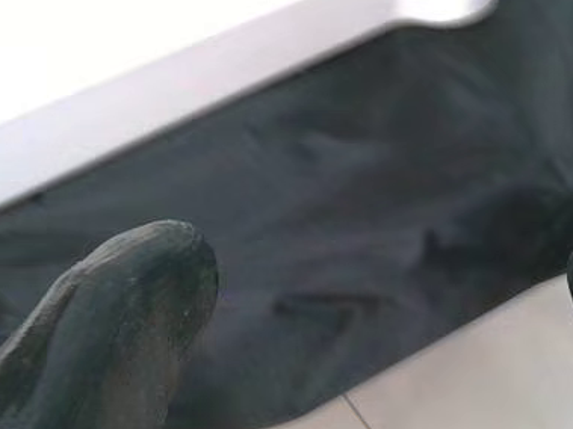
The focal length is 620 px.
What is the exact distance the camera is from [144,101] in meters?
0.235

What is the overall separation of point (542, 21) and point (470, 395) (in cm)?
68.4

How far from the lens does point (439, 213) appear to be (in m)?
0.207

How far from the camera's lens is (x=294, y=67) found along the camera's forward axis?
0.262 m

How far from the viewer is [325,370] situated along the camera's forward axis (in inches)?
7.79

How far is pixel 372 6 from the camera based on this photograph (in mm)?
269

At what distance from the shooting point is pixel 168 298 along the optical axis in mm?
83

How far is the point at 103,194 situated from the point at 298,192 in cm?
7.0

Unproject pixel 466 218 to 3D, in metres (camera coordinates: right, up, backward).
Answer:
(0.062, -0.001, -0.208)

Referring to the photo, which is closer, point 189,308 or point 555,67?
point 189,308

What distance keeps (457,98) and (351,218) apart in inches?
2.74

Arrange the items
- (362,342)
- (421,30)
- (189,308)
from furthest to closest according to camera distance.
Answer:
(421,30)
(362,342)
(189,308)

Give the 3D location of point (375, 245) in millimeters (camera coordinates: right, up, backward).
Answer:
(30, -10, -203)

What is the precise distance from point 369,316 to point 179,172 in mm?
86

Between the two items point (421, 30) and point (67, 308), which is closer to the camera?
point (67, 308)

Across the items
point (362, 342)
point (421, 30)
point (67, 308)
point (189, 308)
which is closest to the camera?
point (67, 308)

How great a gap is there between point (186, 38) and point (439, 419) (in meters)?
0.732

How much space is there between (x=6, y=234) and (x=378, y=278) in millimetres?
126

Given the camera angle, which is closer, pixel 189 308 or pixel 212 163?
pixel 189 308

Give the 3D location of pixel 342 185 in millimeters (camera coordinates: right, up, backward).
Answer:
(20, 10, -215)

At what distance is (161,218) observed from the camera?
0.218m

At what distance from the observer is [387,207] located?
20.7 cm

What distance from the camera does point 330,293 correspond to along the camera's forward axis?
7.83 inches
